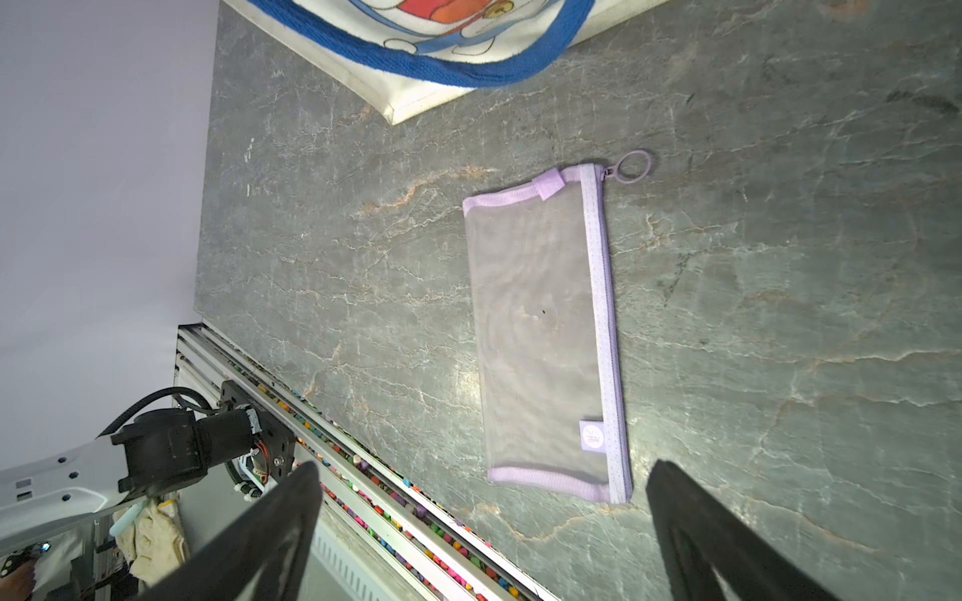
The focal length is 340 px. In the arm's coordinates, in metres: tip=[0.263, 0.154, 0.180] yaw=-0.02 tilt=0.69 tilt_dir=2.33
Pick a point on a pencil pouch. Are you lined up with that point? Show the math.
Pencil pouch: at (552, 405)
Where the gripper would land, going straight down: (603, 372)
Error right in the image ≈ -0.037 m
Error up in the image ≈ -0.029 m
Image right, in the arm's axes = (cos(yaw), sin(yaw)) = (cos(-0.02), sin(-0.02)) = (1.000, -0.020)
Image up, in the arm's axes = (-sin(yaw), cos(yaw)) = (0.020, 1.000)
Move = error right × image right + error up × image up = -0.037 × (1.000, -0.020) + (-0.029) × (0.020, 1.000) = (-0.038, -0.028) m
New position = tip + move = (0.263, 0.154) + (-0.038, -0.028) = (0.225, 0.126) m
Length of the move = √((-0.038)² + (-0.028)²) = 0.047 m
Lined up (within 0.02 m)? 0.047 ≥ 0.02, so no
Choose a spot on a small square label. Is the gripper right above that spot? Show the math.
Small square label: at (592, 428)
Where the gripper would land, going straight down: (603, 372)
Error right in the image ≈ -0.006 m
Error up in the image ≈ -0.039 m
Image right, in the arm's axes = (cos(yaw), sin(yaw)) = (cos(-0.02), sin(-0.02)) = (1.000, -0.020)
Image up, in the arm's axes = (-sin(yaw), cos(yaw)) = (0.020, 1.000)
Move = error right × image right + error up × image up = -0.006 × (1.000, -0.020) + (-0.039) × (0.020, 1.000) = (-0.007, -0.039) m
New position = tip + move = (0.263, 0.154) + (-0.007, -0.039) = (0.256, 0.115) m
Length of the move = √((-0.007)² + (-0.039)²) = 0.040 m
Lined up (within 0.02 m)? 0.040 ≥ 0.02, so no
